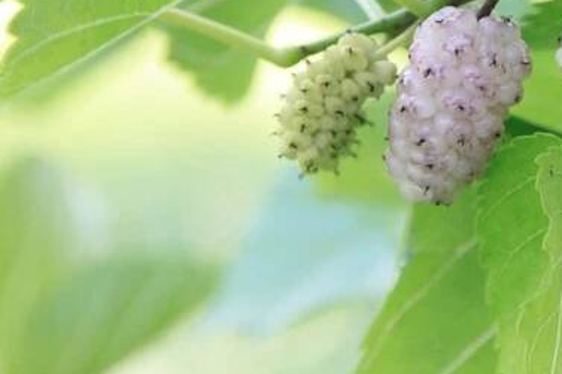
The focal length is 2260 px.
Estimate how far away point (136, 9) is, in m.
0.265
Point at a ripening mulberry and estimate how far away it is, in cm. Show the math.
Location: (453, 102)
Endpoints: (415, 200), (486, 17)
Size in pixels = √((486 − 415)² + (200 − 17)²) = 196 px
Real size ≈ 2.4 cm
Distance from the camera = focal length × real size / size in pixels = 2260 × 2.4 / 196 = 27.7 cm
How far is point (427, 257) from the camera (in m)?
0.308
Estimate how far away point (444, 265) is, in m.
0.310
